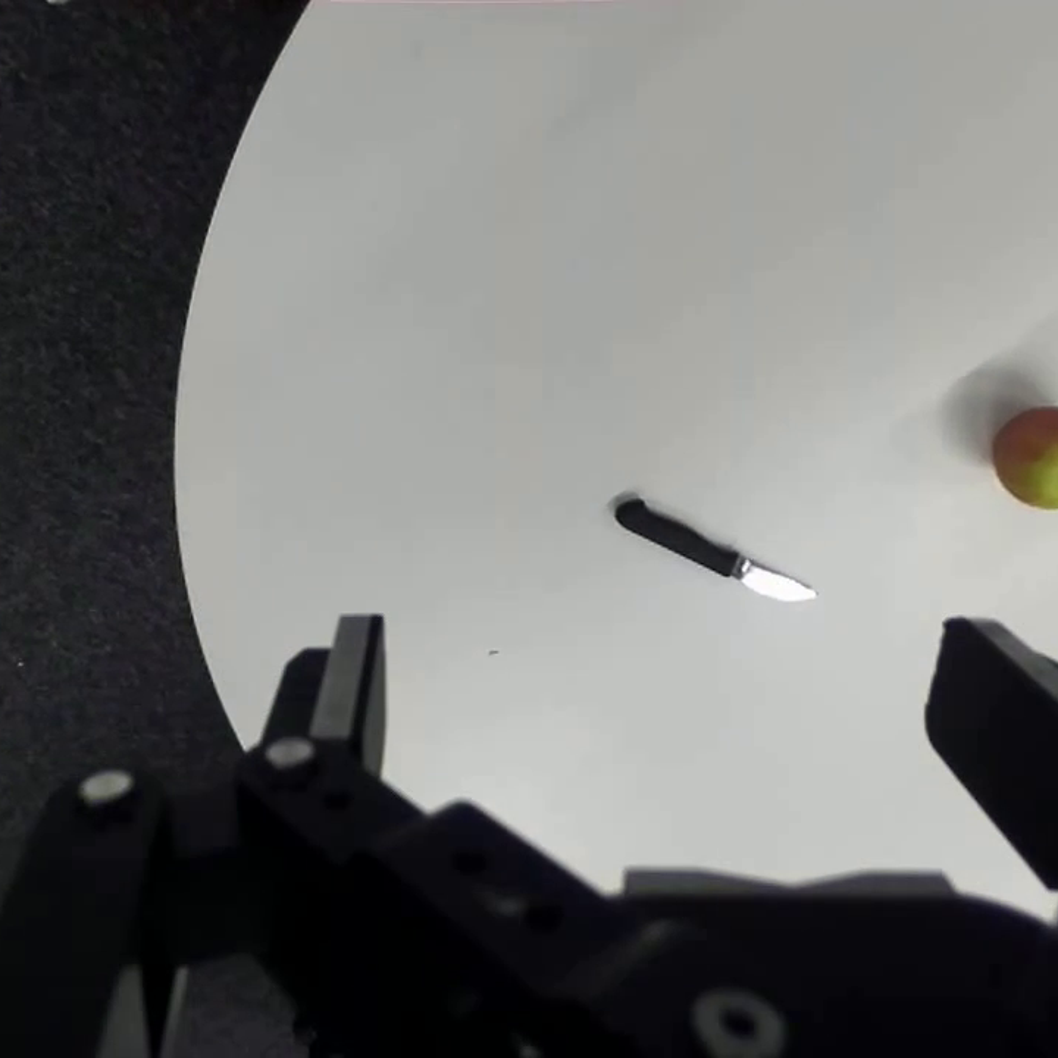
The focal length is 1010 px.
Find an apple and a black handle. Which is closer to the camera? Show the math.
Apple: pixel (1049, 443), depth ≈ 65.9 cm
Black handle: pixel (644, 523), depth ≈ 72.7 cm
Compare the depths: 65.9 < 72.7
Closer to the camera: apple
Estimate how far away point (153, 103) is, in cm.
126.3
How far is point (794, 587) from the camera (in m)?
0.765
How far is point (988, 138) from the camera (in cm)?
62.4
